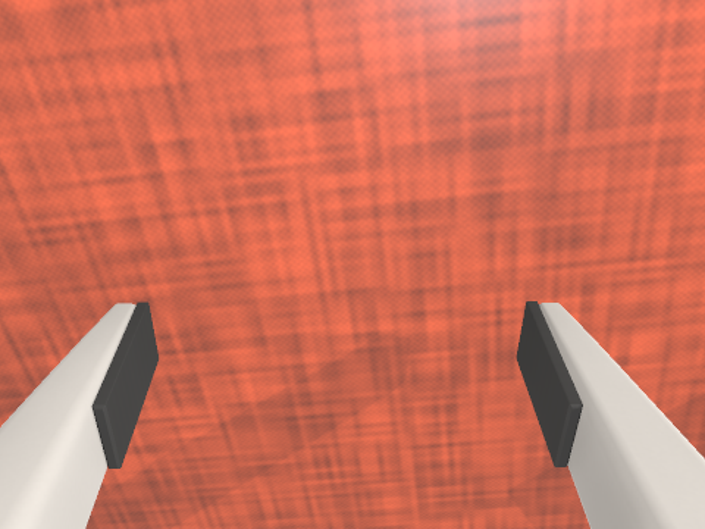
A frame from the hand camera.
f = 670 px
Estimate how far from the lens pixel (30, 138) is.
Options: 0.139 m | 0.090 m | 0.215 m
0.139 m
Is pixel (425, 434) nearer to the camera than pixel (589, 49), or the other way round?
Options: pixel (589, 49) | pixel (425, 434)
pixel (589, 49)
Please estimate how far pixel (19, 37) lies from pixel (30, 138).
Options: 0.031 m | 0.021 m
0.021 m
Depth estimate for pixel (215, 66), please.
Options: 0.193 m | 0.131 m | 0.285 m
0.131 m
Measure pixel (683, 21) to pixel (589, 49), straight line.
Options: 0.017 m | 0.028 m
0.017 m
